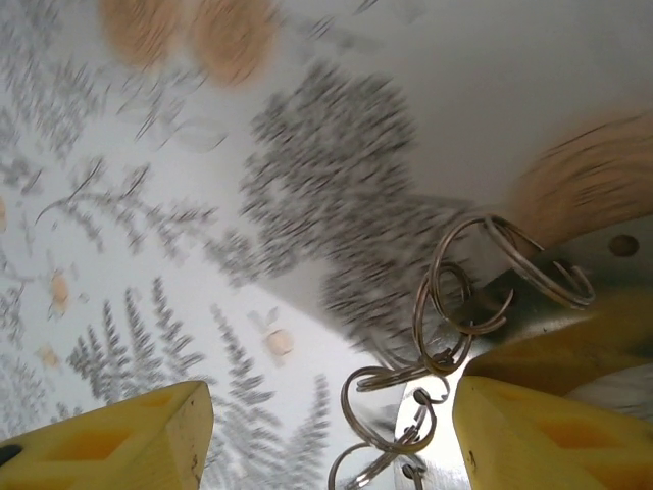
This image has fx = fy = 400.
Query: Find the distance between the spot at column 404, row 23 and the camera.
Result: 8.7 cm
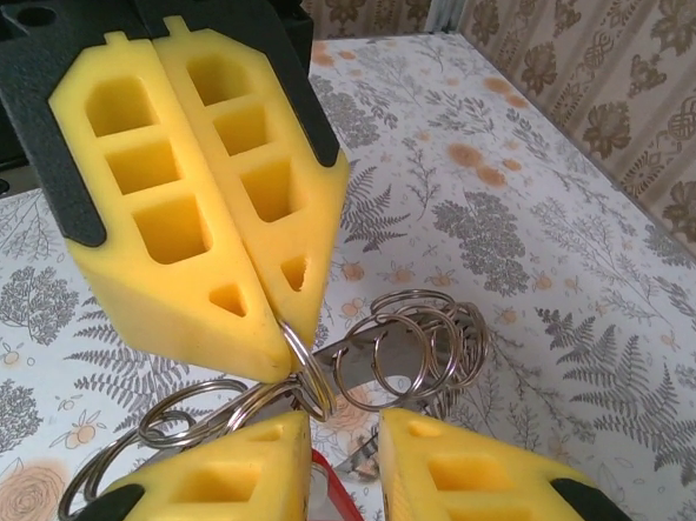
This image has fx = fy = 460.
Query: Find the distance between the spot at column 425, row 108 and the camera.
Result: 57.5 cm
